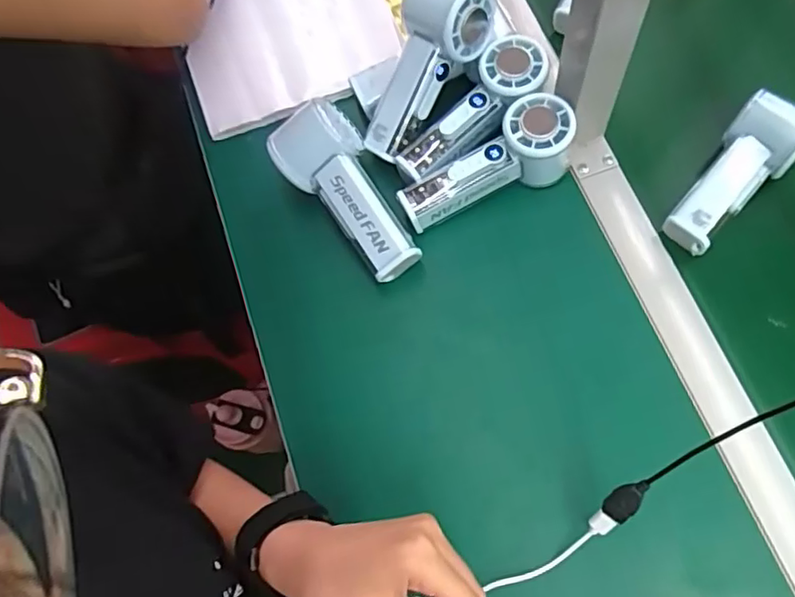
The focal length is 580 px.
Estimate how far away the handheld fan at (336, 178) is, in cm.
46.3
